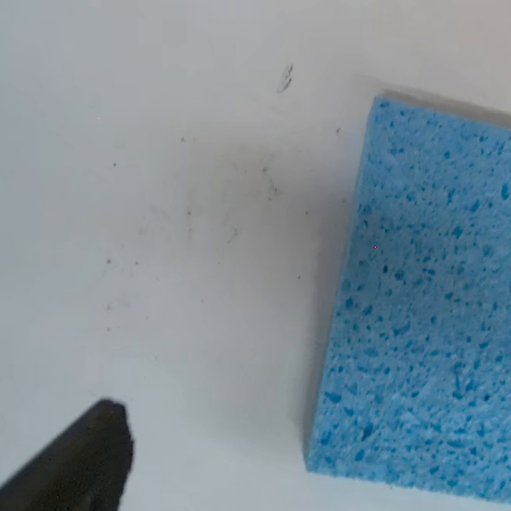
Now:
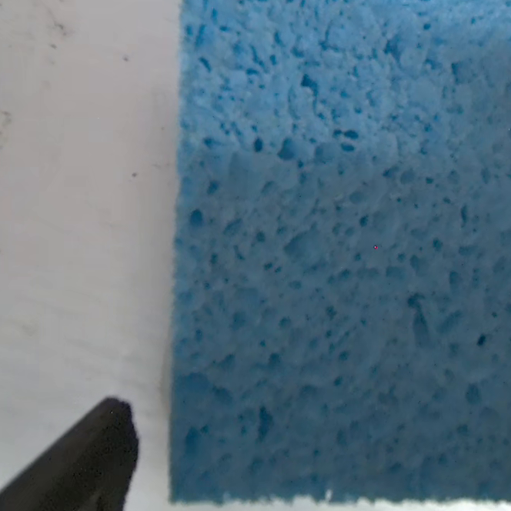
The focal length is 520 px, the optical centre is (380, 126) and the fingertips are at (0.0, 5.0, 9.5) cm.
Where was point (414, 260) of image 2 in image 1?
[456, 346]
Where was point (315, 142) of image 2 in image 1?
[413, 273]
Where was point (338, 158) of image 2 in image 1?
[424, 283]
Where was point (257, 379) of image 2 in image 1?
[367, 402]
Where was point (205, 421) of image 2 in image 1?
[335, 423]
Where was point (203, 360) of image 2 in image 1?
[340, 384]
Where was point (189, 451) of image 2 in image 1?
[324, 441]
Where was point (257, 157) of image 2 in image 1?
[384, 275]
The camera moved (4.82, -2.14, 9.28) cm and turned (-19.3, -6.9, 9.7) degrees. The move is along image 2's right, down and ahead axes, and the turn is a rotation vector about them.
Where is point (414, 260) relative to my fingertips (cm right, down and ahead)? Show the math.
Match in image 1: (456, 346)
Lens distortion: small
Without the rotation = (456, 346) rotated by (19.3, 6.9, -9.7) degrees = (534, 143)
Shift in x = 534 - 414 = 120 px
Pixels from centre = 534 - 380 = 154 px
Depth = (focal length × move right - pixels from centre × move ahead) / shift = (520 × 4.82 - 154 × 9.28) / 120 = (2506.4 - 1429.12) / 120 = 1077.28 / 120 = 9.0 cm
Right of the camera = (x - centre x) × depth / focal length = (414 - 380) × 9.0 / 520 = 0.6 cm
Down from the camera = (y - centre y) × depth / focal length = (260 - 126) × 9.0 / 520 = 2.3 cm
Offset = (right, down, depth) - fingertips = (0.6, 2.3, 9.0) - (0.0, 5.0, 9.5) = (0.6, -2.7, -0.5) cm
Between the fingers? no
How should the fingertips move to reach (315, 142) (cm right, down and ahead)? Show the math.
Match in image 1: (413, 273)
Lens distortion: small
Without the rotation = (413, 273) rotated by (19.3, 6.9, -9.7) degrees = (484, 83)
Shift in x = 484 - 315 = 169 px
Pixels from centre = 484 - 380 = 104 px
Depth = (focal length × move right - pixels from centre × move ahead) / shift = (520 × 4.82 - 104 × 9.28) / 169 = (2506.4 - 965.12) / 169 = 1541.28 / 169 = 9.1 cm
Right of the camera = (x - centre x) × depth / focal length = (315 - 380) × 9.1 / 520 = -1.1 cm
Down from the camera = (y - centre y) × depth / focal length = (142 - 126) × 9.1 / 520 = 0.3 cm
Offset = (right, down, depth) - fingertips = (-1.1, 0.3, 9.1) - (0.0, 5.0, 9.5) = (-1.1, -4.7, -0.4) cm
Between the fingers? no
